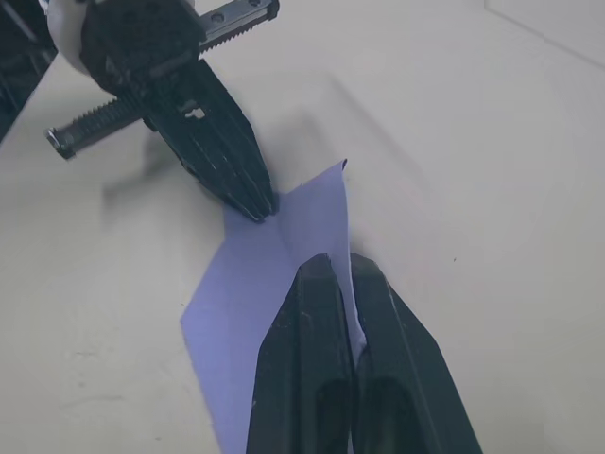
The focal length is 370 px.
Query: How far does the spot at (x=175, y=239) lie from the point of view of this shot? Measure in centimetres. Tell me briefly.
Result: About 16.8 centimetres.
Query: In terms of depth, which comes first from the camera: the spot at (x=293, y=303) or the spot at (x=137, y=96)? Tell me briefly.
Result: The spot at (x=293, y=303), it seems.
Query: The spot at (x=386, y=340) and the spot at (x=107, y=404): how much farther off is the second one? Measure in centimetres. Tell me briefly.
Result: Something like 6.1 centimetres.
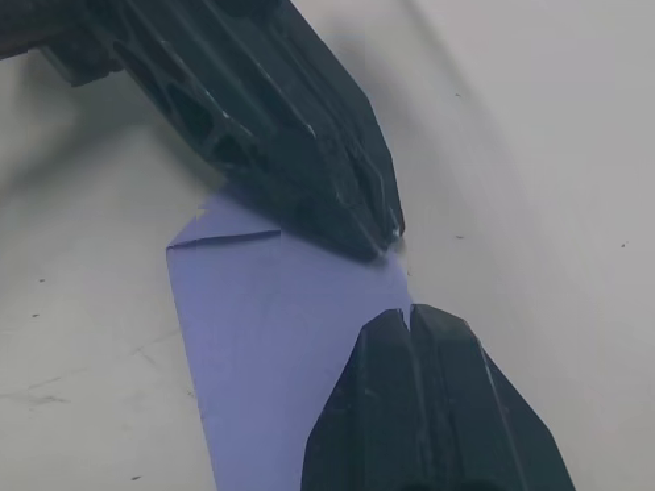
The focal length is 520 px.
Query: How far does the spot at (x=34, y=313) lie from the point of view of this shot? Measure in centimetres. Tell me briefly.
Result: About 10.7 centimetres.
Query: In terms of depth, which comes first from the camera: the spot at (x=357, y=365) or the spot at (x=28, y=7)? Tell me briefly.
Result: The spot at (x=357, y=365), it seems.
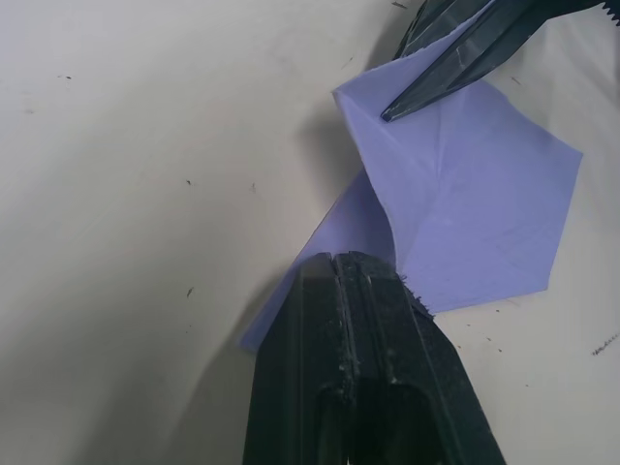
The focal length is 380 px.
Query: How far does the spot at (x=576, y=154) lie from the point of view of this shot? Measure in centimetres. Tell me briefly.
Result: About 17.4 centimetres.
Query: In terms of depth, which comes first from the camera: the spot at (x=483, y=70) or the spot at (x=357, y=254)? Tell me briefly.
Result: The spot at (x=357, y=254), it seems.
